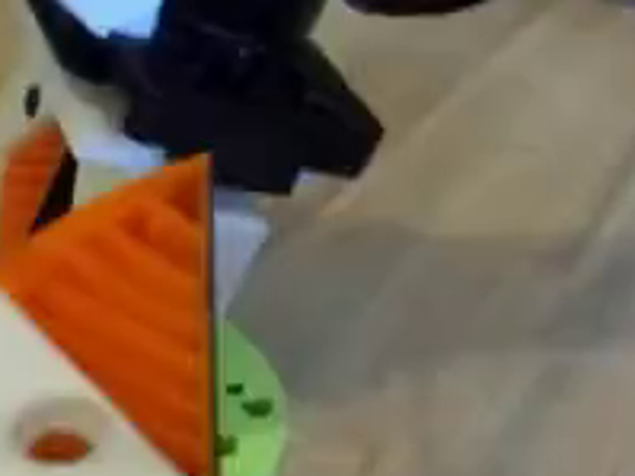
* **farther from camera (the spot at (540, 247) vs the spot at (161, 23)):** spot at (540, 247)
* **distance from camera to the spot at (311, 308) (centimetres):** 41.5
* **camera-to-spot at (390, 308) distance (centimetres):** 42.5
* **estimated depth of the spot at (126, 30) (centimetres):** 24.7
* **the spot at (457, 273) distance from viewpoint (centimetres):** 44.7
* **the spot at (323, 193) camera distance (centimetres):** 46.7
